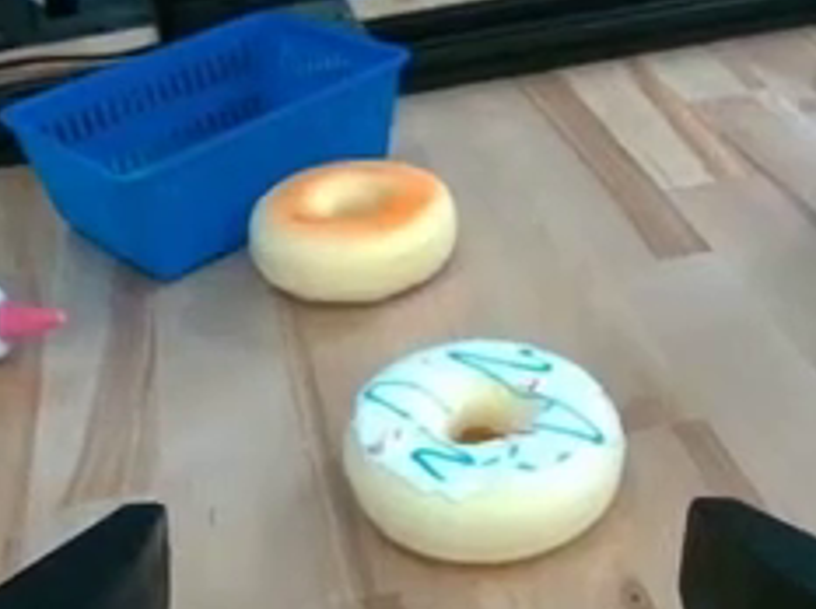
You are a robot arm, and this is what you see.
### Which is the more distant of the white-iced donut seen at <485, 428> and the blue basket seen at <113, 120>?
The blue basket is further.

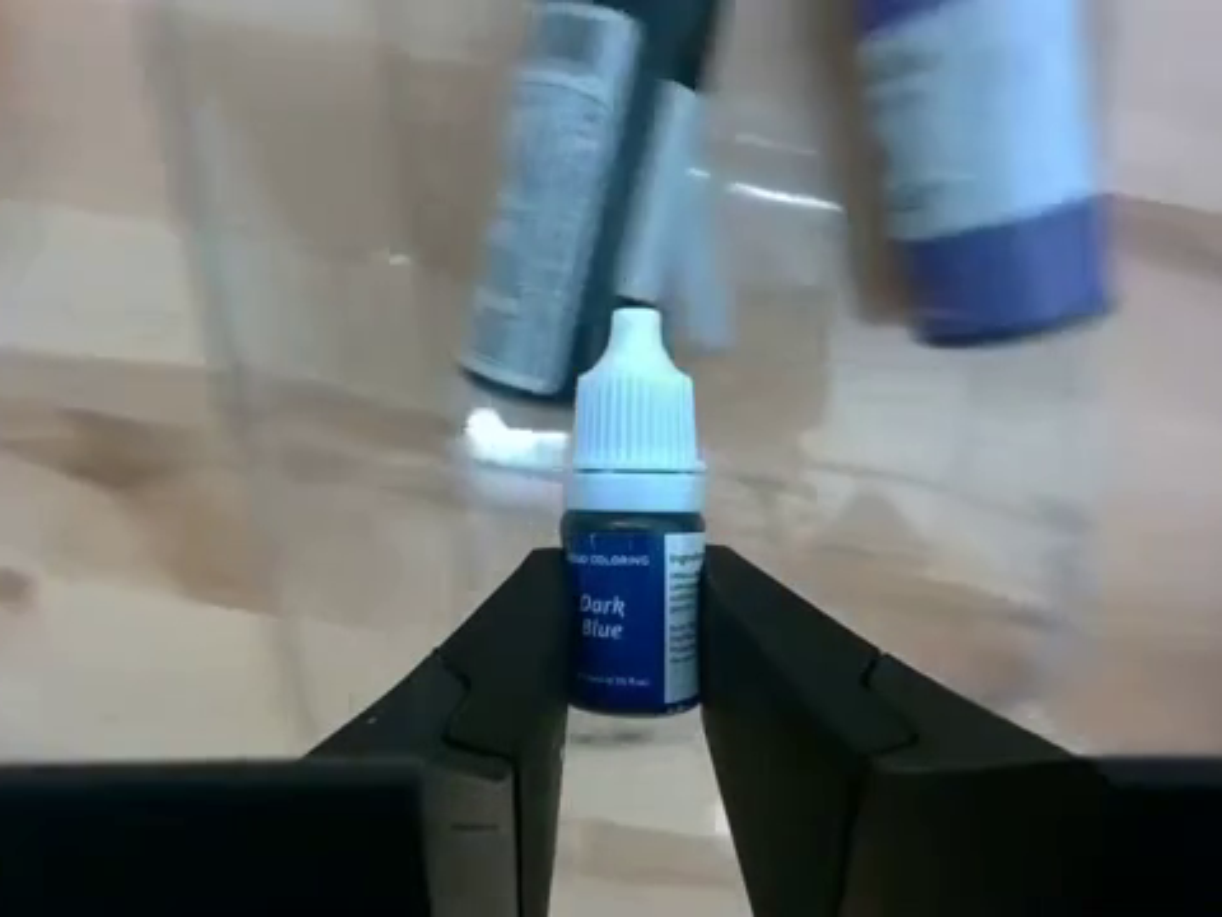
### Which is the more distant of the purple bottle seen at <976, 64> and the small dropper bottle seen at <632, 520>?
The purple bottle is further.

